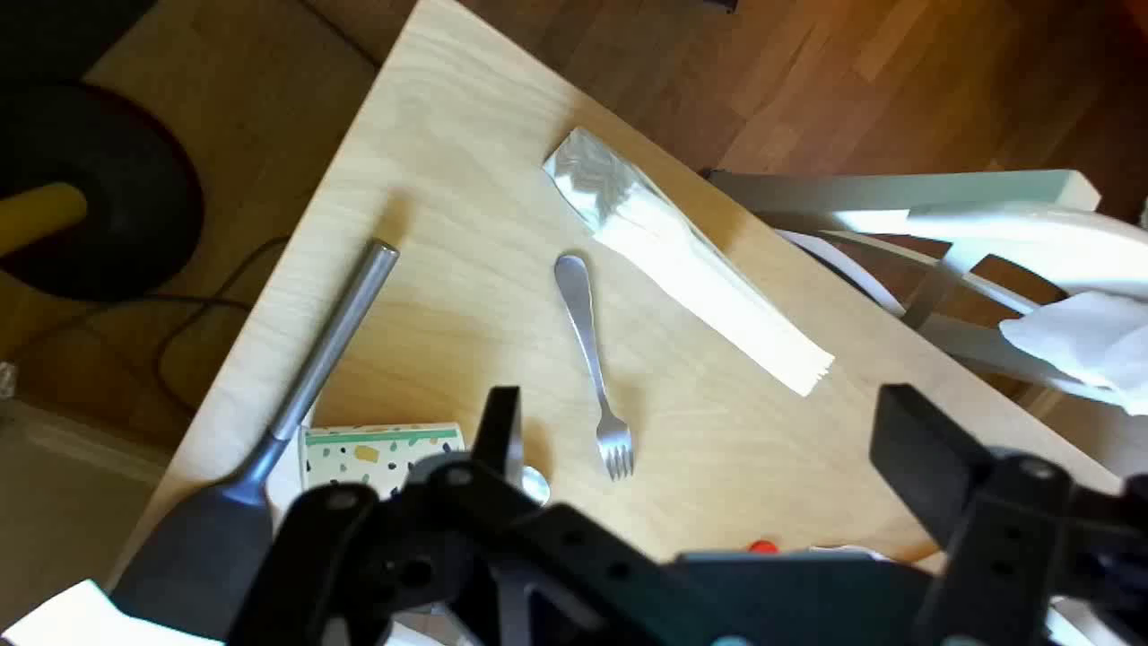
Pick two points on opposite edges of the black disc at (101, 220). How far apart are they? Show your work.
True size ≈ 34.1 cm
Opposite edges: (101, 90), (101, 300)
Apparent size = 300 − 90 = 210 px
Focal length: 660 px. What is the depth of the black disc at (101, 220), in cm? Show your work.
Depth = focal length × true size ÷ apparent size = 660 × 34.1 ÷ 210 = 107.2 cm
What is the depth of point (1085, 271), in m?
0.455
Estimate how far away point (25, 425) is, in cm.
113.6
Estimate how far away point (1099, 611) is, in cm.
11.5
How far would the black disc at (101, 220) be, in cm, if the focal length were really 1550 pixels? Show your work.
Depth = focal length × true size ÷ apparent size = 1550 × 34.1 ÷ 210 = 251.7 cm
